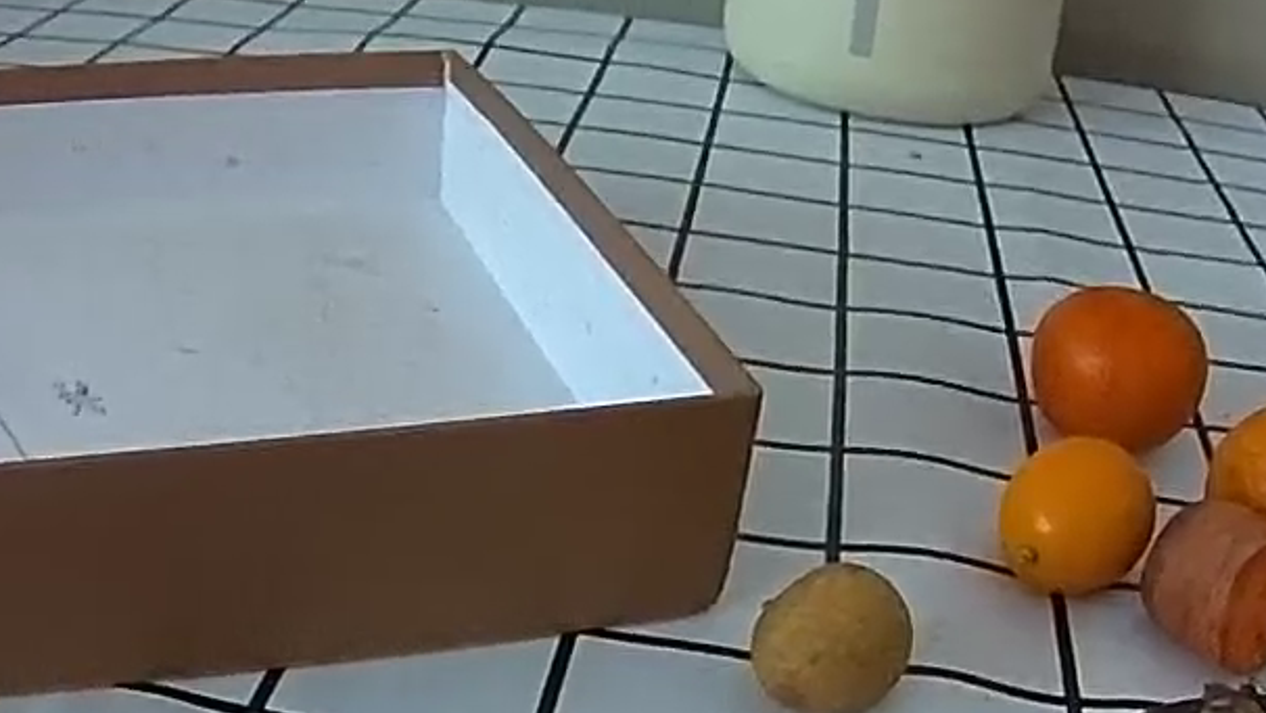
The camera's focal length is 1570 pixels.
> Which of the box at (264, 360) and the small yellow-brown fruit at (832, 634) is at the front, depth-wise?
the small yellow-brown fruit
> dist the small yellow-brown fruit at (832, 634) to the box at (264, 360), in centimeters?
16.1 cm
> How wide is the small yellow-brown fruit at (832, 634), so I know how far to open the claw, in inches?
1.1 in
